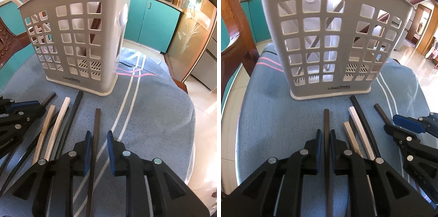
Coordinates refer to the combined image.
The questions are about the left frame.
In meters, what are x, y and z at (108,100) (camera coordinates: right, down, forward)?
(0.000, -0.012, 0.159)

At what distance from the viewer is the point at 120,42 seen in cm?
12.0

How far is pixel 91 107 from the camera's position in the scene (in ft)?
0.49

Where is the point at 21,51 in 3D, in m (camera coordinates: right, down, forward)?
(-0.193, -0.131, 0.141)

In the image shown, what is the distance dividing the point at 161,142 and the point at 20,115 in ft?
0.59

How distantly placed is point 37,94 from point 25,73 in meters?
0.07

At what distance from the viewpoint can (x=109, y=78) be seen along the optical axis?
0.14 metres

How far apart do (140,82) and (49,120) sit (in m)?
0.16

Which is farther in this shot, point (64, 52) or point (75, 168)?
point (64, 52)

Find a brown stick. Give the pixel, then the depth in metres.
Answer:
(97, 120), 0.137 metres

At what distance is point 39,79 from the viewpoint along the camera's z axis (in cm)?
16.8

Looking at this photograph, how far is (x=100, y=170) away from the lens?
0.11 m

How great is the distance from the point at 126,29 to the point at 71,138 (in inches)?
57.07

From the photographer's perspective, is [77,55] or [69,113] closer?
[77,55]

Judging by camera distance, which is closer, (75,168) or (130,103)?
(75,168)

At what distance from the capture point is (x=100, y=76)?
0.13 metres

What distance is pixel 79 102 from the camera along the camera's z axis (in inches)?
5.87

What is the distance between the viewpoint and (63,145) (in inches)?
4.57
